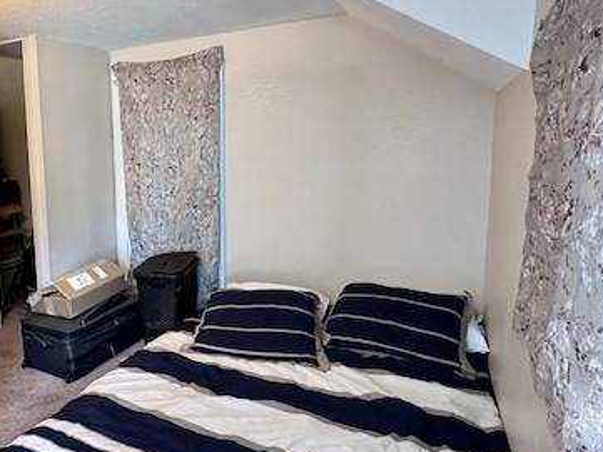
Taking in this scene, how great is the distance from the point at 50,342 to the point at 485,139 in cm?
269

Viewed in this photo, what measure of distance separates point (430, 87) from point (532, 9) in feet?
3.04

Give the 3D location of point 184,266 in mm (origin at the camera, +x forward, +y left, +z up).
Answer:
(2899, 787, -263)

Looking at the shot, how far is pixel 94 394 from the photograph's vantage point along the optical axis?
1.76 meters

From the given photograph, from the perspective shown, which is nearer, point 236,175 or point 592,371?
point 592,371

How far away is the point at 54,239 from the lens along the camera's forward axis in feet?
9.52

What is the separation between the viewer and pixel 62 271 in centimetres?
299

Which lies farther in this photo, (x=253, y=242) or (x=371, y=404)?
(x=253, y=242)

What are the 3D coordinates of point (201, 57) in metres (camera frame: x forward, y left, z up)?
(2.87, 0.67, 1.11)

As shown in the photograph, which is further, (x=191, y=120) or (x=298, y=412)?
(x=191, y=120)

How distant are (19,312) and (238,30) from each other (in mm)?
2886

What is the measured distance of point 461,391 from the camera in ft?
6.61

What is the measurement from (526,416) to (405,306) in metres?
0.88

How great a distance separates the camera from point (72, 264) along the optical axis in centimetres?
307

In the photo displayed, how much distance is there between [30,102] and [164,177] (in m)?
1.02

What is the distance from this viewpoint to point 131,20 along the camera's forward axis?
7.99 ft

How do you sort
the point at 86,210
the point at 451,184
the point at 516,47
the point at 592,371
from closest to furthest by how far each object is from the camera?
the point at 592,371 < the point at 516,47 < the point at 451,184 < the point at 86,210

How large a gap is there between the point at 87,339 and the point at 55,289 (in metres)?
0.39

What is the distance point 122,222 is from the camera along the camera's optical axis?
3.43 metres

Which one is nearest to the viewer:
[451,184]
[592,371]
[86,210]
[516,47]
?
[592,371]

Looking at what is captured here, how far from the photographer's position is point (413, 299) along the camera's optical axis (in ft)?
7.80

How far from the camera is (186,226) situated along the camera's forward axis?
123 inches

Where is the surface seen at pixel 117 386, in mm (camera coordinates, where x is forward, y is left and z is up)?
(1831, 787, -681)
